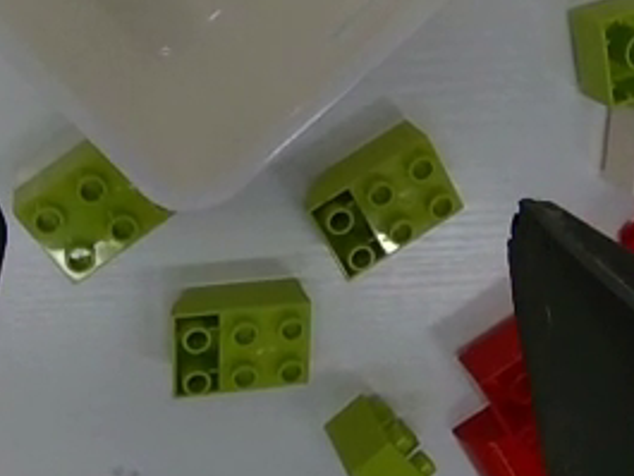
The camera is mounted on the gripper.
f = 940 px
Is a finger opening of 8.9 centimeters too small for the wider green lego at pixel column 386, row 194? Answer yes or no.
no
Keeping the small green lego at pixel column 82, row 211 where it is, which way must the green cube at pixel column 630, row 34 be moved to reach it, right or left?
left
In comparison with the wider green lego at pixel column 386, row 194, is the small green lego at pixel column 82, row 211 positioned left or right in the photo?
left
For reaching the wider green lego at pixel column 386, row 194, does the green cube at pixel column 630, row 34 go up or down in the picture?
down
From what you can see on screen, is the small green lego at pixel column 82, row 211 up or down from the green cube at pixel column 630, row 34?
down
